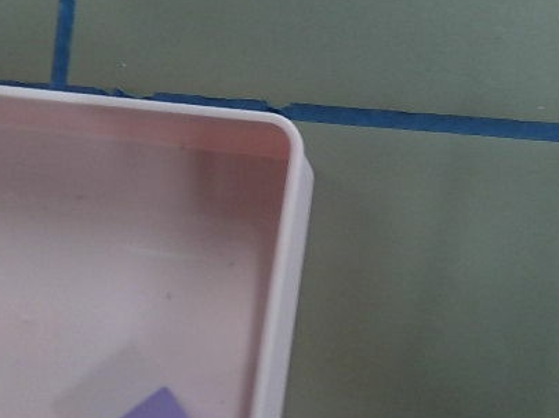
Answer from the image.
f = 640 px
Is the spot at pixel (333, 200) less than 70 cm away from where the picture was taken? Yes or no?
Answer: yes
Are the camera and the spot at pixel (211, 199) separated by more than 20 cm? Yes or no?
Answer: yes
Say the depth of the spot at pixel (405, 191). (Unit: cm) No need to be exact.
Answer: 35
